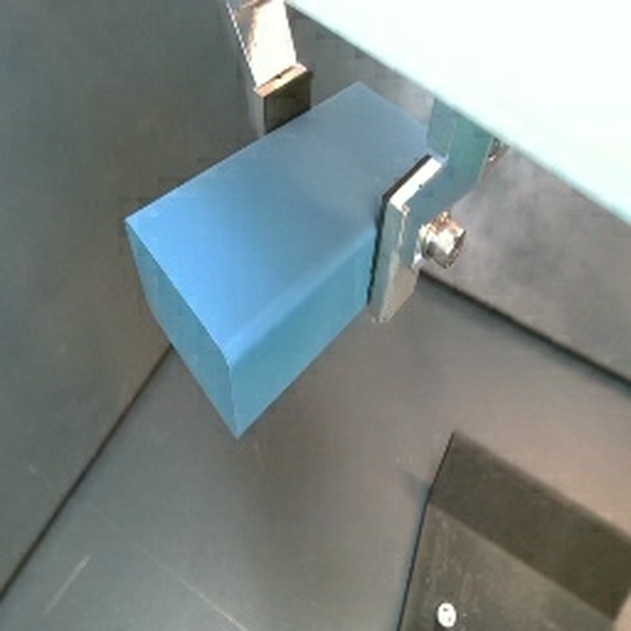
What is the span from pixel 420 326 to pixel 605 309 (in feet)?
0.487

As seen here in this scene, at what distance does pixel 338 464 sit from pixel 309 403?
0.041 m

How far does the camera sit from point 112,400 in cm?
26.1

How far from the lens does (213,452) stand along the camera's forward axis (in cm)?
26.7

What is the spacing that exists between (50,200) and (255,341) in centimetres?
20.8

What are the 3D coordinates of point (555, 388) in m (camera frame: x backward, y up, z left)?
(-0.313, -0.043, -0.203)

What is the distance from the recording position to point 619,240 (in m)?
0.306

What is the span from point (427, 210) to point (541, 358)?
267 millimetres

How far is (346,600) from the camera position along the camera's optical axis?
23.3cm

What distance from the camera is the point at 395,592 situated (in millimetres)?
237

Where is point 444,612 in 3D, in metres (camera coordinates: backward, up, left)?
(-0.223, -0.129, -0.080)

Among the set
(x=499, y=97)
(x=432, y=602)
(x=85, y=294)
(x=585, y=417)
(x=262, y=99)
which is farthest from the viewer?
(x=585, y=417)

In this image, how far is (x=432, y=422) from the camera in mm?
291

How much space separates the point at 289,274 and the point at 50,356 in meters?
0.198

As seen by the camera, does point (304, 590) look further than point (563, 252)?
No

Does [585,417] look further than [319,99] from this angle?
No

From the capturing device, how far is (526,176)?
320 mm

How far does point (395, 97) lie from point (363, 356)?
0.176 m

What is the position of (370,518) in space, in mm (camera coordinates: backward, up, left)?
(-255, -100, -42)

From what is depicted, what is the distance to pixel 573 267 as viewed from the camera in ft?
1.036

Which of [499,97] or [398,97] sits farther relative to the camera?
[398,97]

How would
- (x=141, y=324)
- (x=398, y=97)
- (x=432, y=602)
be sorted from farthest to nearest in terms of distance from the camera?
(x=398, y=97) > (x=141, y=324) > (x=432, y=602)

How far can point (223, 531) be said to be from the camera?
244 mm
